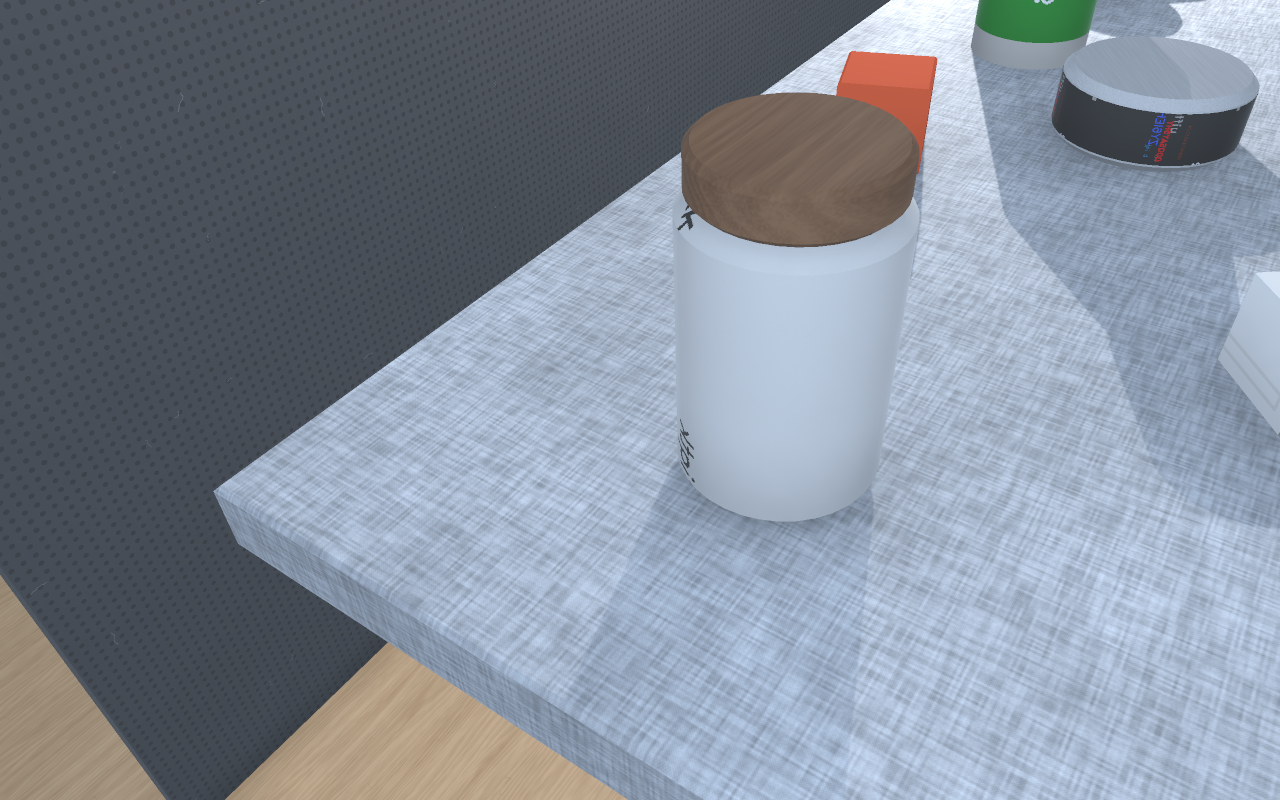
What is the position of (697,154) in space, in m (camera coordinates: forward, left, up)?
(0.236, -0.014, 0.060)

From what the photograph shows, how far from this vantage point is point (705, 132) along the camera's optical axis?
0.805ft

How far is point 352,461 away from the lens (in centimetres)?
32.2

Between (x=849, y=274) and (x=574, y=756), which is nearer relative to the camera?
(x=849, y=274)

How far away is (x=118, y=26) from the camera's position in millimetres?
587

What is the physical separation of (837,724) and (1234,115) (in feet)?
1.168

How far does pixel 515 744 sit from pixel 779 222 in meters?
0.825

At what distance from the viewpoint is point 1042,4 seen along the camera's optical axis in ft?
1.712

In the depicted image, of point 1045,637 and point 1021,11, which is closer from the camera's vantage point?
point 1045,637

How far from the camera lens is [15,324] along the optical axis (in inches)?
23.53

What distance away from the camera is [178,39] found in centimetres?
62.0

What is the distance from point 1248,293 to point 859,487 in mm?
156

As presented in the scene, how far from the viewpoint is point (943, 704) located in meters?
0.244

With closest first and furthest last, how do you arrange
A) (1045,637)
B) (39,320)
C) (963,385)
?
(1045,637) < (963,385) < (39,320)

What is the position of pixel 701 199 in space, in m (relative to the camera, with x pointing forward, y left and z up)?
(0.235, -0.015, 0.049)

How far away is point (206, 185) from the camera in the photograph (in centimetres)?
67.2

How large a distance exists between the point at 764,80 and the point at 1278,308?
107.6cm

